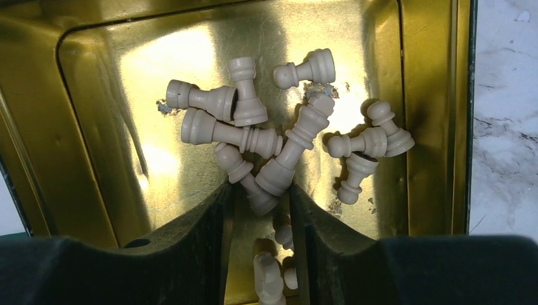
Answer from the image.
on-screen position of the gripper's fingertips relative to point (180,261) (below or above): above
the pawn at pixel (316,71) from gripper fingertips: 67 mm
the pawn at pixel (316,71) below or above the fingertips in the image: above
